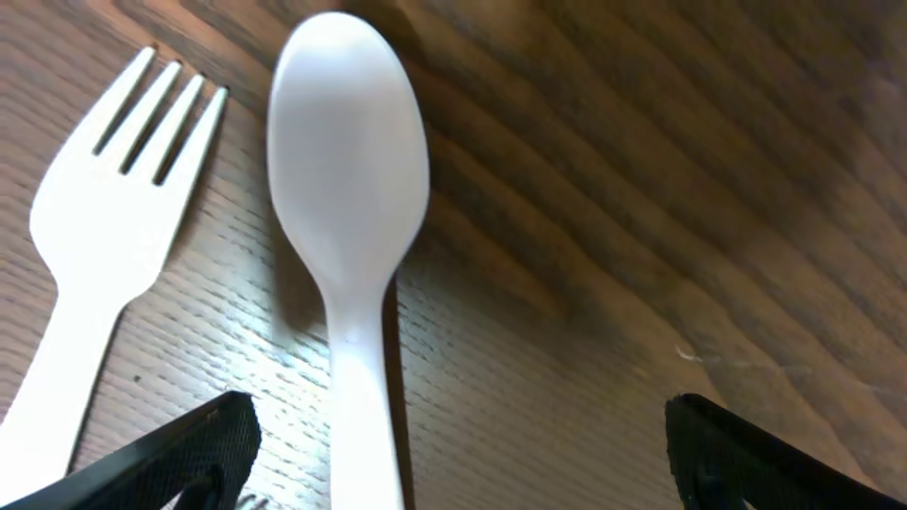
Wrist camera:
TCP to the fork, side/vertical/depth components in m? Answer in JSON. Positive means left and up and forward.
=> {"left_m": 0.076, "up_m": 0.036, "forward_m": 0.023}
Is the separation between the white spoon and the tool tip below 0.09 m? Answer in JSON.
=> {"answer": true}
